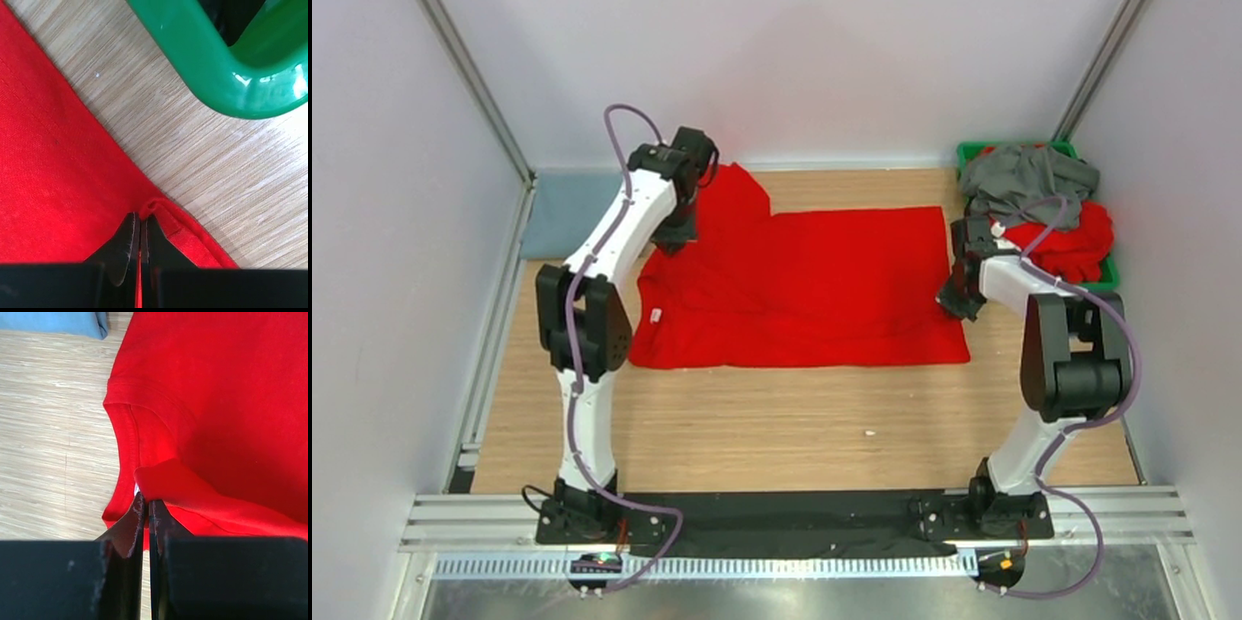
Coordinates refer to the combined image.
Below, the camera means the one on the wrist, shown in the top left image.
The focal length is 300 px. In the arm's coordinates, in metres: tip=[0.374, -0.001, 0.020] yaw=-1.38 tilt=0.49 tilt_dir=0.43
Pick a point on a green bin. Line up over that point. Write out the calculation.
Green bin: at (208, 70)
Where the gripper would land: (143, 215)
Gap right in the image ≈ 0.023 m
Gap up in the image ≈ 0.072 m
Image right, in the arm's axes = (cos(yaw), sin(yaw)) = (cos(-1.38), sin(-1.38)) = (0.190, -0.982)
Image up, in the arm's axes = (-sin(yaw), cos(yaw)) = (0.982, 0.190)
Move = gap right × image right + gap up × image up = 0.023 × (0.190, -0.982) + 0.072 × (0.982, 0.190) = (0.075, -0.009) m
Target = tip + move = (0.374, -0.001) + (0.075, -0.009) = (0.449, -0.010) m
Distance to move = √(0.075² + (-0.009)²) = 0.076 m
Lined up before the move (within 0.02 m)? 0.076 ≥ 0.02, so no
